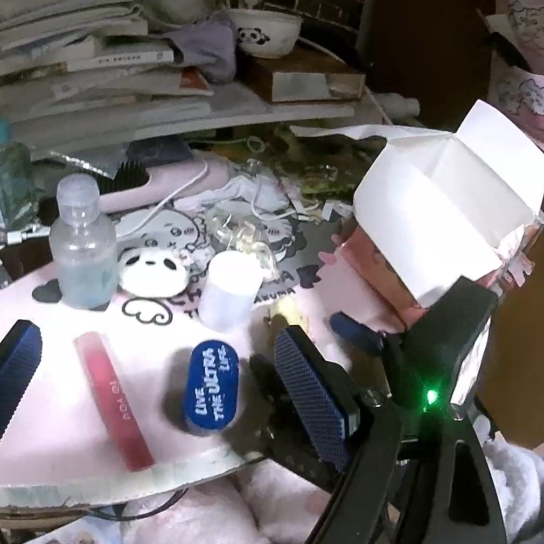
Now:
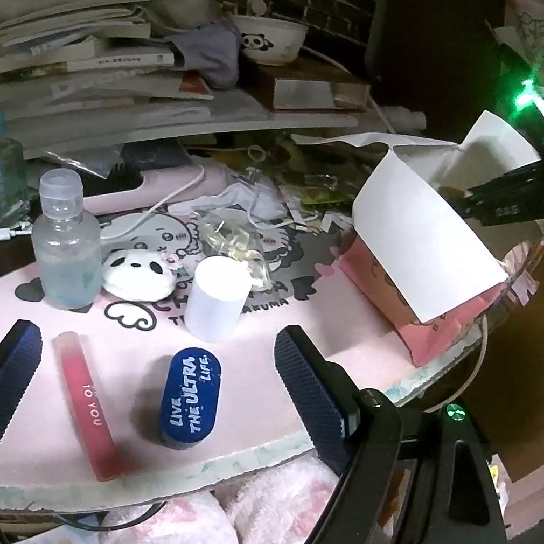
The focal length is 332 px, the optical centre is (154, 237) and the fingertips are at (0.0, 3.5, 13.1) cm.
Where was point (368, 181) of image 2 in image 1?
[367, 173]
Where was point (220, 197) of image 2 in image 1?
[223, 190]
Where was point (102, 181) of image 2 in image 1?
[109, 180]
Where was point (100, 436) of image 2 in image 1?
[129, 429]
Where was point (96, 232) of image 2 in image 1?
[112, 234]
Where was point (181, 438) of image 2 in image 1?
[206, 426]
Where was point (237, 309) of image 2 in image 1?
[250, 301]
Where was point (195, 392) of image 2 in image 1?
[216, 381]
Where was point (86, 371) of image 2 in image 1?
[110, 368]
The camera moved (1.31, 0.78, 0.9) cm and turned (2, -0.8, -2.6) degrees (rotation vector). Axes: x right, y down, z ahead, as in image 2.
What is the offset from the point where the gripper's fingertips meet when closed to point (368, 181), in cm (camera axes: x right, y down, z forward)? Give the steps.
Same point in image 1: (367, 173)
Lens distortion: large, but it has little effect on this depth
With the camera's turn undone = (367, 173) rotated by (-2, 0.8, 2.6) degrees = (375, 194)
Parallax in y = 194 − 181 = 13 px
Pixels from centre = 194 − 237 = -43 px
Depth = (focal length × move down − pixels from centre × move ahead) / parallax = (332 × 0.78 − (-43) × 0.9) / 13 = (258.96 − (-38.7)) / 13 = 297.66 / 13 = 22.9 cm
Right of the camera ≈ 17.6 cm
Down from the camera ≈ -4.6 cm
Offset = (right, down, depth) − fingertips = (17.6, -4.6, 22.9) − (0.0, 3.5, 13.1) = (17.6, -8.1, 9.8) cm
Would the fingertips close on that exact spot? no
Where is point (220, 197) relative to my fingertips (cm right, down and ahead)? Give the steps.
Same point in image 1: (223, 190)
Lens distortion: small
With the camera's turn undone = (223, 190) rotated by (-2, 0.8, 2.6) degrees = (229, 205)
Parallax in x = 229 − 220 = 9 px, too small to triangulate
Depth ≈ 36.5 cm
Right of the camera = (x − centre x) × depth / focal length = (220 − 154) × 36.5 / 332 = 7.3 cm
Down from the camera = (y − centre y) × depth / focal length = (197 − 237) × 36.5 / 332 = -4.4 cm
Offset = (right, down, depth) − fingertips = (7.3, -4.4, 36.5) − (0.0, 3.5, 13.1) = (7.3, -7.9, 23.4) cm
Would the fingertips close on that exact spot? no
